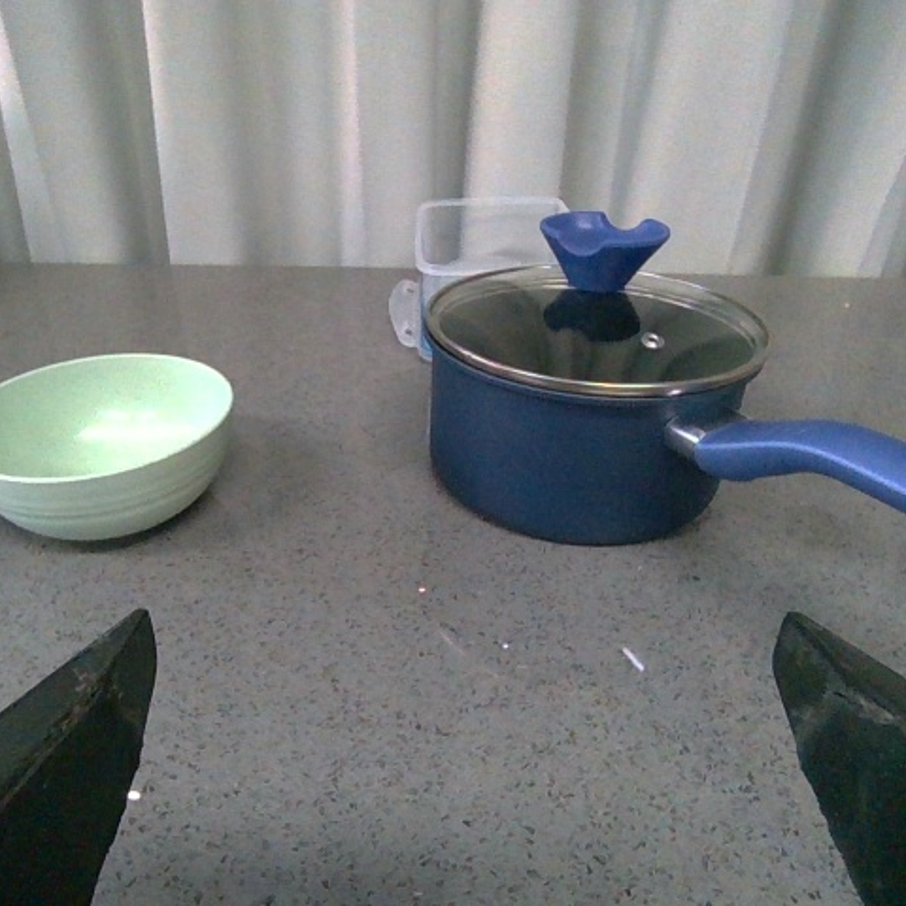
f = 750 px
<question>right shift needed to reach the green bowl at (93, 448)? True or false?</question>
<answer>False</answer>
<question>How far does the hand have to reach forward to get level with the green bowl at (93, 448) in centimeters? Tell me briefly.</question>
<answer>The green bowl at (93, 448) is 29.4 cm ahead.</answer>
